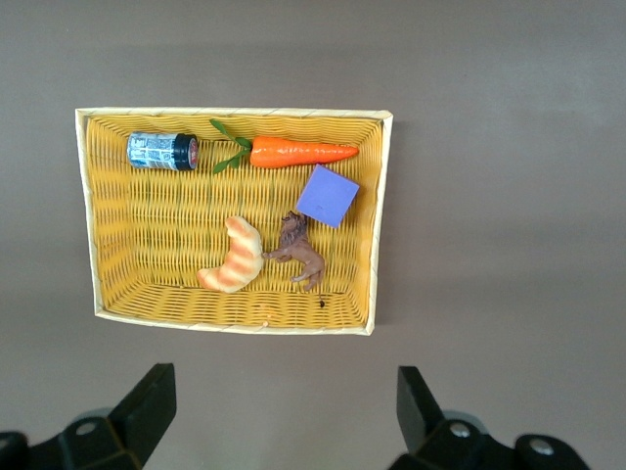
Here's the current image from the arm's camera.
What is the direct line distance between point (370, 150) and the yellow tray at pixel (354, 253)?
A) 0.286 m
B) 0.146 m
B) 0.146 m
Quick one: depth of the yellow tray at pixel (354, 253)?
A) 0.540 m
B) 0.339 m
A) 0.540 m
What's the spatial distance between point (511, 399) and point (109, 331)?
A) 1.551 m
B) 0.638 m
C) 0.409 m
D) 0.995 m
B) 0.638 m
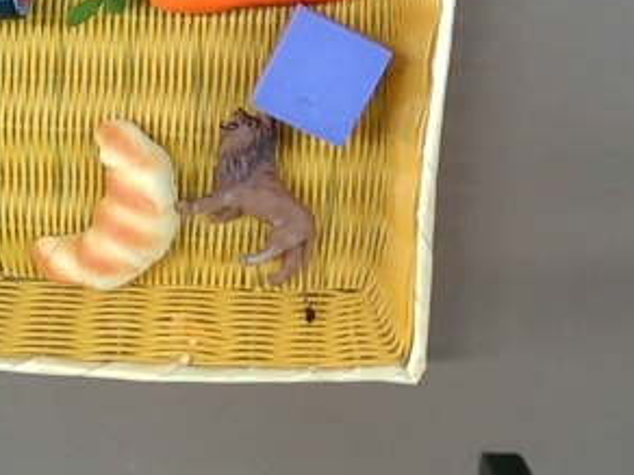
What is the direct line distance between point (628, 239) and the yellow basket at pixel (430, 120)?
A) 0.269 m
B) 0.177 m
B) 0.177 m
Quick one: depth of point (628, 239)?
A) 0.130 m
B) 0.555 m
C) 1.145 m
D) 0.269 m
B) 0.555 m
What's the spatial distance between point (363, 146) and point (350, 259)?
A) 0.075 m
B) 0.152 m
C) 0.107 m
A) 0.075 m
